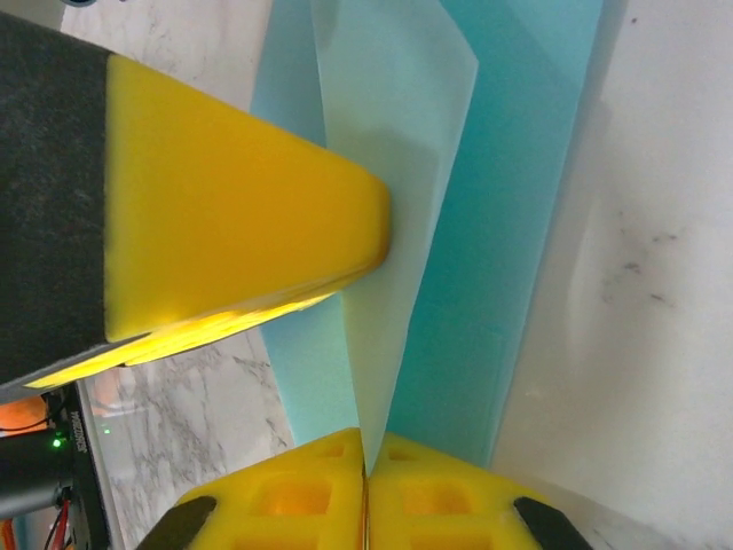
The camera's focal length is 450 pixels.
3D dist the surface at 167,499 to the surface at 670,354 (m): 0.223
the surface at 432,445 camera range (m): 0.089
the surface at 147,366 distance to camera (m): 0.233
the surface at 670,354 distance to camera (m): 0.059
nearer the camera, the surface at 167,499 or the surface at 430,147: surface at 430,147
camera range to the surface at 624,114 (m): 0.063
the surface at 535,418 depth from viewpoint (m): 0.074
